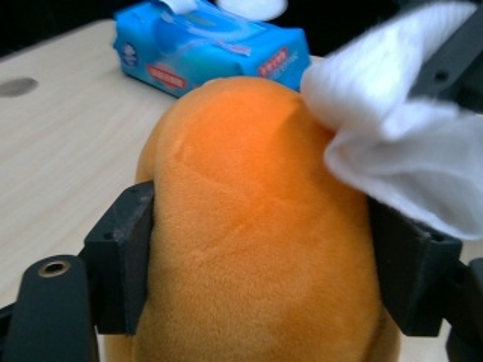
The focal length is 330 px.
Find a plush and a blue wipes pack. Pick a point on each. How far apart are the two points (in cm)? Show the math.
Plush: pixel (264, 288), depth ≈ 7.6 cm
Blue wipes pack: pixel (180, 49), depth ≈ 32.0 cm
Difference across the image ≈ 16.4 cm
Depth difference = 32.0 - 7.6 = 24.4 cm
Total distance = sqrt(difference across the image^2 + depth difference^2) = sqrt(16.4^2 + 24.4^2) = 29.4 cm
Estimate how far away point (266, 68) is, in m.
0.30
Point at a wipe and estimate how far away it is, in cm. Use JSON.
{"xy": [432, 159], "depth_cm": 6.6}
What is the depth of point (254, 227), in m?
0.08
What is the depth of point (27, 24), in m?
1.56
